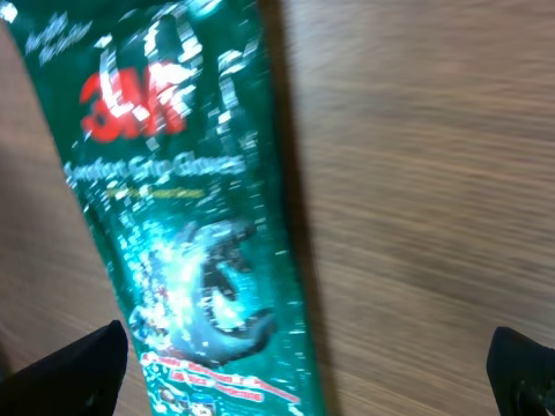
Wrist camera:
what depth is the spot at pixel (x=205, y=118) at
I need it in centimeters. around 15.5 cm
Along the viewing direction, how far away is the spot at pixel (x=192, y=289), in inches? around 7.8 in
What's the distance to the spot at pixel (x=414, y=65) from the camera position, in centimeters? around 12.3 cm
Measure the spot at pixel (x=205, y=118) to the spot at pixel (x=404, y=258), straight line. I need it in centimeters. around 10.0 cm
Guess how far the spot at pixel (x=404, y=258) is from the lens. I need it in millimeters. around 152 mm
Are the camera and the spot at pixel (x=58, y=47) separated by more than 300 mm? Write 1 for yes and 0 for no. 0
